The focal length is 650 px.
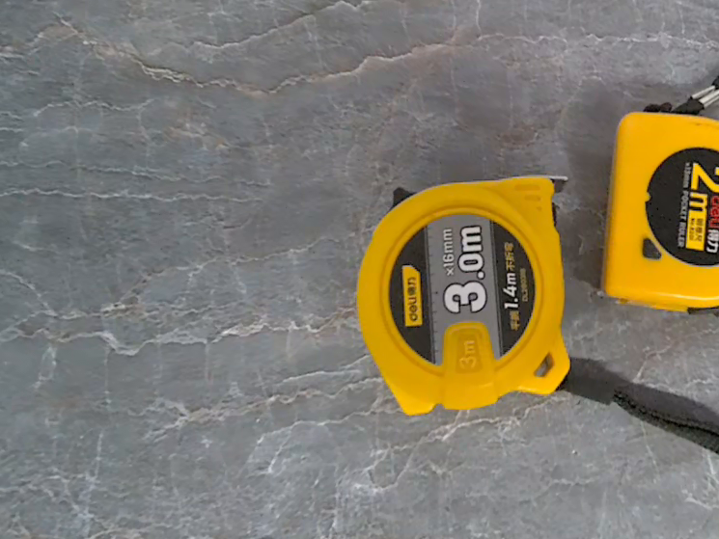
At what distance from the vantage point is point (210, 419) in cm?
22.0

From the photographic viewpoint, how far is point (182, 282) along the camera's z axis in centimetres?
22.8

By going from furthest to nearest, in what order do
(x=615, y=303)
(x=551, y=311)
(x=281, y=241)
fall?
(x=281, y=241) → (x=615, y=303) → (x=551, y=311)

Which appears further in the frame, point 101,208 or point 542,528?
point 101,208

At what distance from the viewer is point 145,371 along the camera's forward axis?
226 millimetres

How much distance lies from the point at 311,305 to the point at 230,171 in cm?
4.9

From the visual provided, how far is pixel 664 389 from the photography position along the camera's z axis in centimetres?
19.5

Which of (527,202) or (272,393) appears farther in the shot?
(272,393)

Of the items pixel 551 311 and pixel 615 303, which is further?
pixel 615 303

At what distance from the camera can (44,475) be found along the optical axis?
0.226 meters

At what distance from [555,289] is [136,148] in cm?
14.2

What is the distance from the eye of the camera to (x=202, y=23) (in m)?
0.239

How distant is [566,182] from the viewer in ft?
0.686

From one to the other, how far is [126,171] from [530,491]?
0.159m

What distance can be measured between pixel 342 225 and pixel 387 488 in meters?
0.078

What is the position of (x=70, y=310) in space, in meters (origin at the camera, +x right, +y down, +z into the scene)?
(-0.081, 0.010, 0.232)

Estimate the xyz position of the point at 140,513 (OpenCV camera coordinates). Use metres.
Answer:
(-0.058, 0.065, 0.220)

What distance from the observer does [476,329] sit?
0.178 meters

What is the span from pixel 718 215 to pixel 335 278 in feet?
0.400

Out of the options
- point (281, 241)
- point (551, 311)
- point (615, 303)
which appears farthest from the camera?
point (281, 241)

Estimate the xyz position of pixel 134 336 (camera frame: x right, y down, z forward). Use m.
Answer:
(-0.063, 0.018, 0.228)

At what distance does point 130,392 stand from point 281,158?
0.079 metres

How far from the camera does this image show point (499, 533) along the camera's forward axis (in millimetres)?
199
